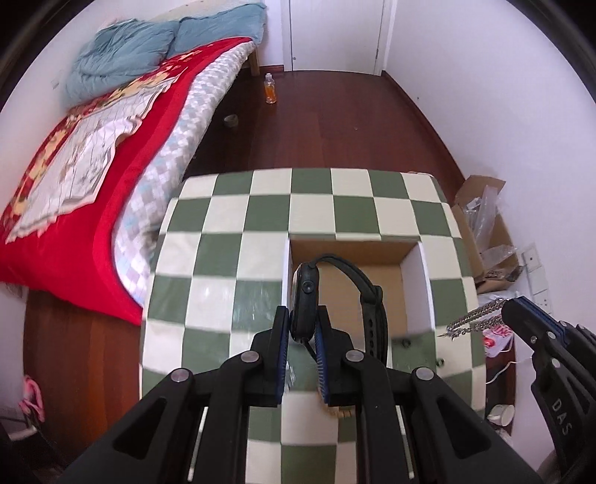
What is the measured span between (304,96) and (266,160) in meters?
0.78

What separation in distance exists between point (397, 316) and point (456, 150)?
1.18 meters

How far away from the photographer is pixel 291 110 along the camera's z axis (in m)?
1.30

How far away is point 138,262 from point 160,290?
92mm

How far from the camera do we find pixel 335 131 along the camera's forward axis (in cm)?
118.8

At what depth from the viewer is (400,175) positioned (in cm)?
42.8

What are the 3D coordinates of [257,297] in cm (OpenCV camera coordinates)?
(-6.1, 6.5, 32.5)

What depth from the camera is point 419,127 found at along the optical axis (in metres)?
1.27

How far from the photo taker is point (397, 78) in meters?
1.42

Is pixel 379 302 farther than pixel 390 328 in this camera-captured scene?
No

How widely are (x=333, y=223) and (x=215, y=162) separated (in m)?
0.97

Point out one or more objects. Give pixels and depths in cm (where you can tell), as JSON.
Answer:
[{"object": "watch", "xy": [304, 294]}, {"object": "checkered table", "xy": [224, 238], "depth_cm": 36.8}, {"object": "bed", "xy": [93, 149]}, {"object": "box", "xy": [358, 248], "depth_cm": 30.4}, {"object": "bottle", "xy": [271, 88], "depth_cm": 125.8}]

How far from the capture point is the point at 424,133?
4.056ft

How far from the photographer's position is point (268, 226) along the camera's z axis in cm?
37.6

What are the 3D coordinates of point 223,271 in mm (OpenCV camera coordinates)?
(-118, 30, 342)

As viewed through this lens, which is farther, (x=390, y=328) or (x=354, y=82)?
(x=354, y=82)

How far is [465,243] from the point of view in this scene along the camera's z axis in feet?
2.19

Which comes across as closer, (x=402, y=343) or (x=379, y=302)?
(x=379, y=302)
